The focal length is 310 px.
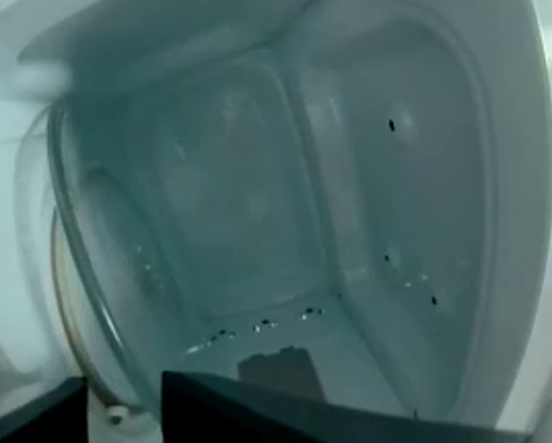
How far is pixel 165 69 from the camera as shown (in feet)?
0.834

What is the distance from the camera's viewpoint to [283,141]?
0.334 metres

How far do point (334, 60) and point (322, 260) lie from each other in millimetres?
224

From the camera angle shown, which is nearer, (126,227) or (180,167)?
(126,227)

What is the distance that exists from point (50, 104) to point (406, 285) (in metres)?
0.288

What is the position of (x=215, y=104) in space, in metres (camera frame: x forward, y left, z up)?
(0.305, 0.055, 0.119)

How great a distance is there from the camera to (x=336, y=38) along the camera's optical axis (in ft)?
0.631

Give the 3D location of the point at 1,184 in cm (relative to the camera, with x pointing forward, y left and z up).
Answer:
(8.8, 10.4, 1.6)

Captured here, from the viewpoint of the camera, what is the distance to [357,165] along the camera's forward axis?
0.916 feet

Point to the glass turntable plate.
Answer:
[87,281]

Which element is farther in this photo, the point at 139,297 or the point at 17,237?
the point at 139,297

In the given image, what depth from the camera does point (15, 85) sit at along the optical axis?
0.094 metres

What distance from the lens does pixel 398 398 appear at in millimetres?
236

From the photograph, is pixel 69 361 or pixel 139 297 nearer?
pixel 69 361

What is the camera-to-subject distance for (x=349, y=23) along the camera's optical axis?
0.550ft

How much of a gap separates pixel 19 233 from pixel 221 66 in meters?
0.258

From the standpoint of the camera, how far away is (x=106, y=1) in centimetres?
7.9

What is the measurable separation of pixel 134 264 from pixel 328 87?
21.1 centimetres
